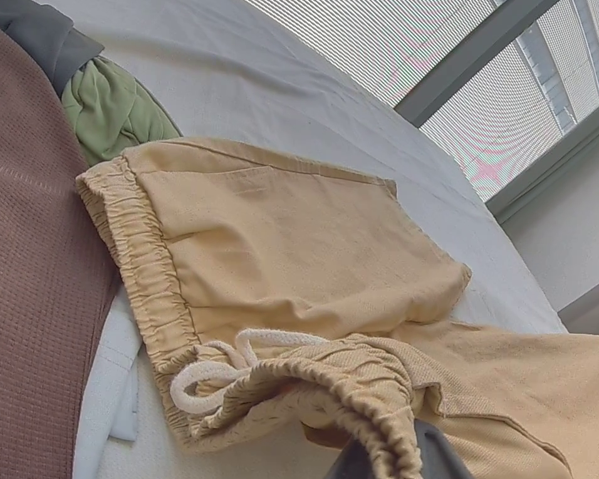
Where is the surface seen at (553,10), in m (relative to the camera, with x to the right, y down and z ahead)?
(1.077, -1.103, 1.001)

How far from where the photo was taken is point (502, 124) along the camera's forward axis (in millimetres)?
1499

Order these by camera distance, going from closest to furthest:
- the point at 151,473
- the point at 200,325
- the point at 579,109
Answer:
1. the point at 151,473
2. the point at 200,325
3. the point at 579,109

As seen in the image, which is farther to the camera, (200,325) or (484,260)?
(484,260)

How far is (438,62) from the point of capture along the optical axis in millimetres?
1328

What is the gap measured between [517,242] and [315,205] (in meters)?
2.03

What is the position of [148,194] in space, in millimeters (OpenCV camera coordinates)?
(-92, -27, 196)

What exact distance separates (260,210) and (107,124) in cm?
14.1

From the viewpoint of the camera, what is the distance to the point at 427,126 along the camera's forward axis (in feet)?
4.87

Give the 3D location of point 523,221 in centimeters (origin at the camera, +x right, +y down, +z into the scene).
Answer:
(147.3, -14.1, 181.5)

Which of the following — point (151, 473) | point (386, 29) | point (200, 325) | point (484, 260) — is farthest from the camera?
point (386, 29)

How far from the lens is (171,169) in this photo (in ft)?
0.76

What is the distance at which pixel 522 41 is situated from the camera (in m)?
1.13

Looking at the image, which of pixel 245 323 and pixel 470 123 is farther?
pixel 470 123

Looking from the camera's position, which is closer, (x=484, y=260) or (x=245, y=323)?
(x=245, y=323)

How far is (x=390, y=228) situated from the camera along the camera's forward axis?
442mm

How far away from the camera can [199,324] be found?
183 millimetres

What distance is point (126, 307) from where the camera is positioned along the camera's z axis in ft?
0.57

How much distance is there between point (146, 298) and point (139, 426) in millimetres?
65

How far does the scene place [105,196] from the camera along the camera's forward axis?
0.571 feet

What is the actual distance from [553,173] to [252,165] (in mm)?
2170

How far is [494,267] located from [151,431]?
801mm

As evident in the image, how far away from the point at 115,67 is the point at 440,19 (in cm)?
140.8
